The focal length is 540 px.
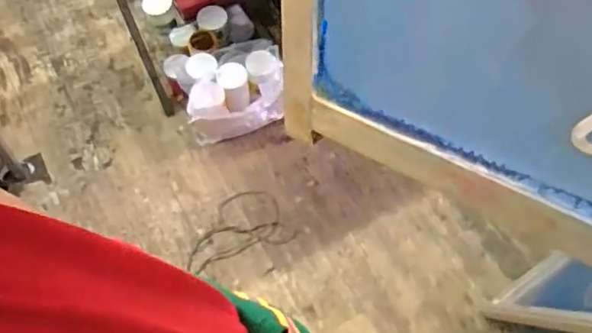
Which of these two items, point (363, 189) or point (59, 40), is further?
point (59, 40)

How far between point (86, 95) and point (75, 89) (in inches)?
1.82

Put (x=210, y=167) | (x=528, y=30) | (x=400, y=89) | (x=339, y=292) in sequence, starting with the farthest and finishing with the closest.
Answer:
(x=210, y=167)
(x=339, y=292)
(x=400, y=89)
(x=528, y=30)

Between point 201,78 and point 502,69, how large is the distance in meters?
1.33

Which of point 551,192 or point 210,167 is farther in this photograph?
point 210,167

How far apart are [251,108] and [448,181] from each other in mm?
1185

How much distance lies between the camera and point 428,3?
1.323 feet

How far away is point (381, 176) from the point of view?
66.46 inches

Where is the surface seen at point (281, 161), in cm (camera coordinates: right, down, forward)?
(-4.6, -1.6, 174.0)

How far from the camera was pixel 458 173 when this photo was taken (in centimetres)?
46.0

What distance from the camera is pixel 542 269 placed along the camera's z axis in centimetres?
144.5

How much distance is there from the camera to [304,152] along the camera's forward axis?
1.72 metres

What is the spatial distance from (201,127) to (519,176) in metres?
1.40

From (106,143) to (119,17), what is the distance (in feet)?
1.82

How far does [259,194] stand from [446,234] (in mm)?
571

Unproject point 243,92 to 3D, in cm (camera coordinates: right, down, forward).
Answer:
(-15.9, -22.6, 163.5)

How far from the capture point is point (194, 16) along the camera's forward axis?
183.0 centimetres

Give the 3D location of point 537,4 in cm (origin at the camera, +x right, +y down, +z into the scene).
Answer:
(15.6, -10.4, 34.8)

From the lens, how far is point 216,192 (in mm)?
1629

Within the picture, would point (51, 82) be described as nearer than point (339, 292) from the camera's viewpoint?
No

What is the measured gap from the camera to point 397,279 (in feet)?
5.00

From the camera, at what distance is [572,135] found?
37.2 centimetres

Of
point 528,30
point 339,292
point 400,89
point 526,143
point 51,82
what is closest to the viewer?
point 528,30
